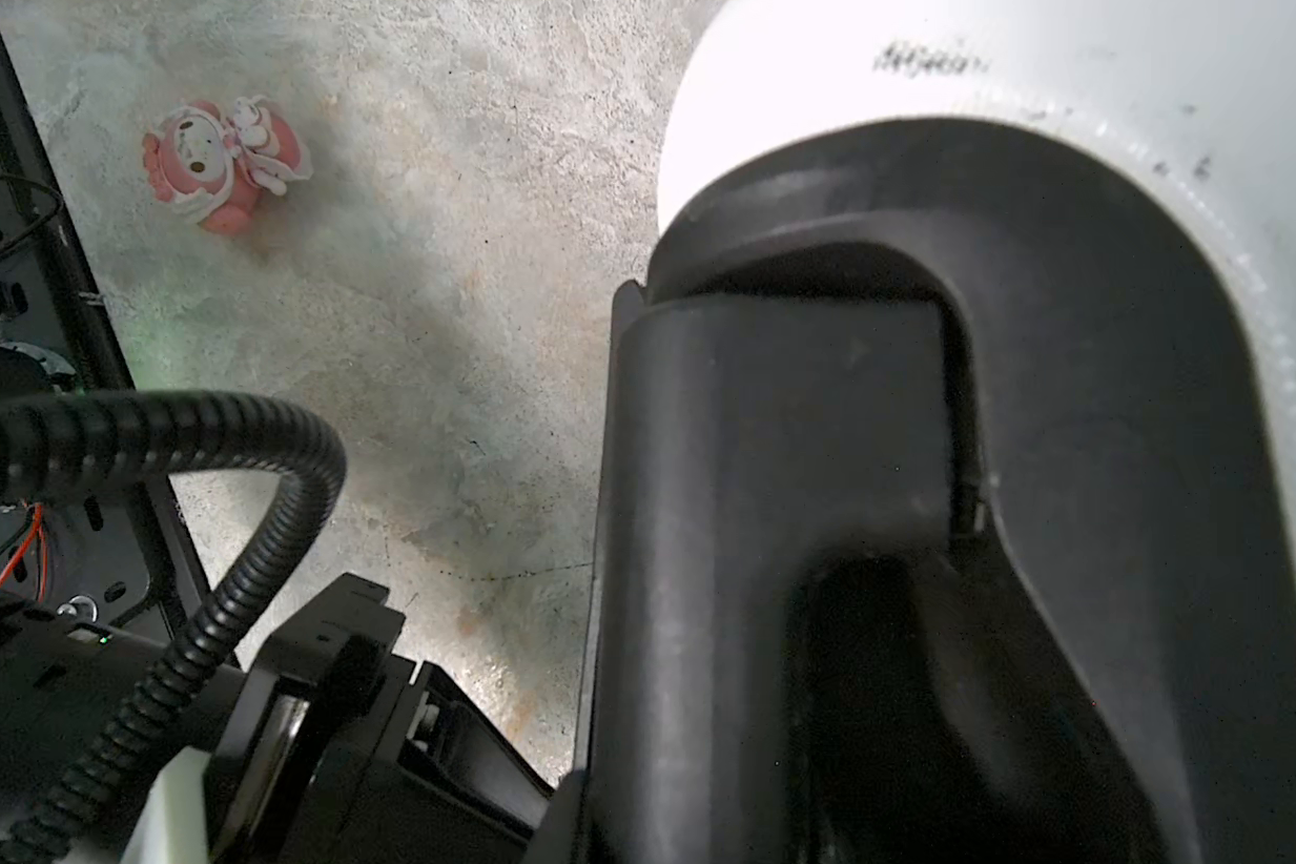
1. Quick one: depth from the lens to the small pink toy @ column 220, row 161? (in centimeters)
It's about 30.6 cm away.
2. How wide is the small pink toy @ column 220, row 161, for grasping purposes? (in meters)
Somewhere near 0.060 m.
